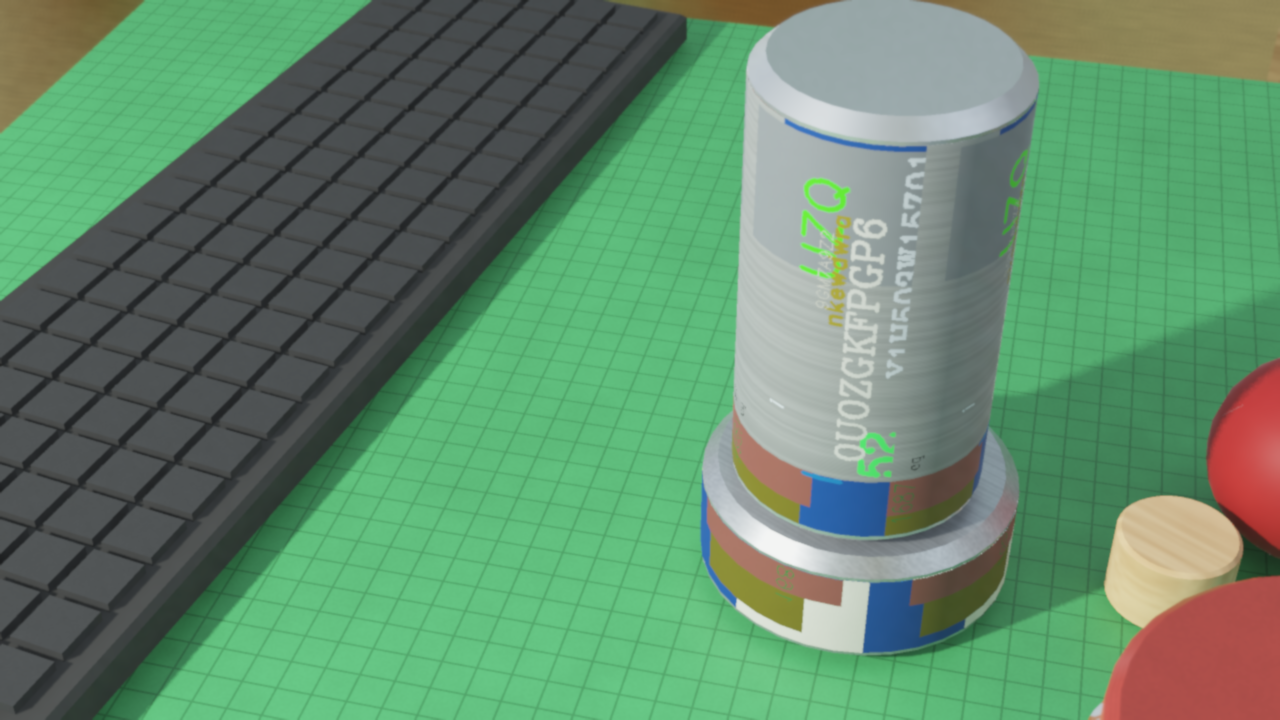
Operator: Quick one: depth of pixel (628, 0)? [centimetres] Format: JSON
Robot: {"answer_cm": 272.8}
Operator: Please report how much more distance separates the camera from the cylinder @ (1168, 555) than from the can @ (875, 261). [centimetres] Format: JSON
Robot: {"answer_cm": 6.9}
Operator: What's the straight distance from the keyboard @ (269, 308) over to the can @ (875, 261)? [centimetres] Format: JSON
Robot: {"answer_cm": 24.3}
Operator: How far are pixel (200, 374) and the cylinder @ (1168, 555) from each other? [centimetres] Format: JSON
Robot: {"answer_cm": 28.7}
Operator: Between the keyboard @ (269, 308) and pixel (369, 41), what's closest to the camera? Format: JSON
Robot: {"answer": "keyboard @ (269, 308)"}
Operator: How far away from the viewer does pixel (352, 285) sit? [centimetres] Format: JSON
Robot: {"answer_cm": 57.8}
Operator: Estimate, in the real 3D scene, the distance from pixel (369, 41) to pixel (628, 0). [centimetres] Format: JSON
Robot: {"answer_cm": 205.5}
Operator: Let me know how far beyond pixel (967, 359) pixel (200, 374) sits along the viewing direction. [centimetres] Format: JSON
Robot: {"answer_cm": 12.2}
